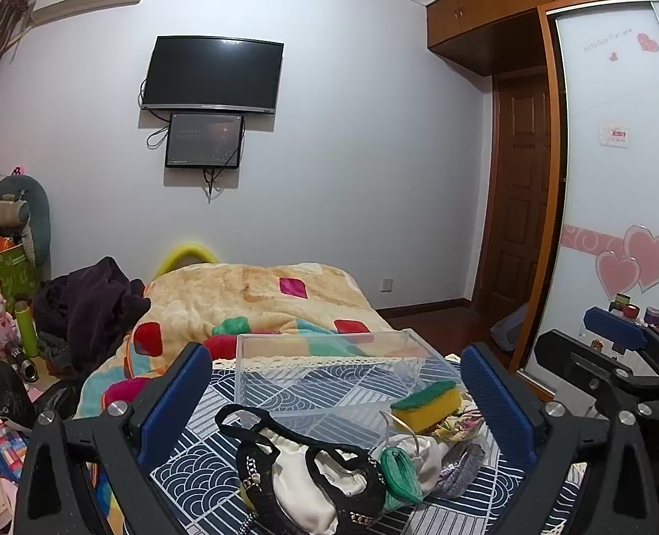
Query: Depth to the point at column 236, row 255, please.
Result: about 1.64 metres
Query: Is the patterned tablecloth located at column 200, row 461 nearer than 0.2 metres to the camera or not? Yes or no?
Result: no
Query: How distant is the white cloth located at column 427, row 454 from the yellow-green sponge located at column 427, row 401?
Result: about 0.05 metres
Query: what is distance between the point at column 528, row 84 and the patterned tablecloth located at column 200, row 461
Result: about 2.65 metres
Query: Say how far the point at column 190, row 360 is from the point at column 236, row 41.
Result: about 1.74 metres
